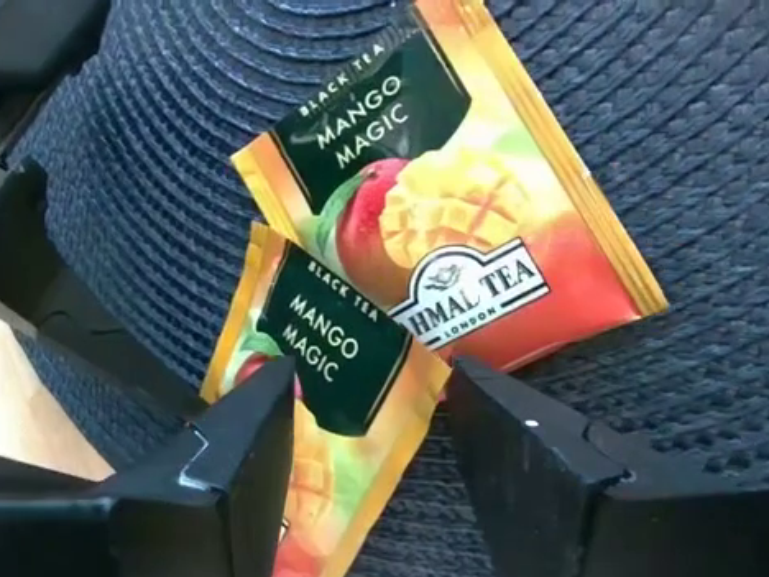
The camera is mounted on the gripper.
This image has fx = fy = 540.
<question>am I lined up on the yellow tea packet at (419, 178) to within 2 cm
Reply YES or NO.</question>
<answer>NO</answer>
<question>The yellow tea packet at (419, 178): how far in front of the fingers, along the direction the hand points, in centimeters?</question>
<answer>roughly 2.3 cm</answer>
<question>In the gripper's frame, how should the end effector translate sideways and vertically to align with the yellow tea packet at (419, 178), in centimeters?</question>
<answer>0.9 cm to the right, 3.8 cm up</answer>
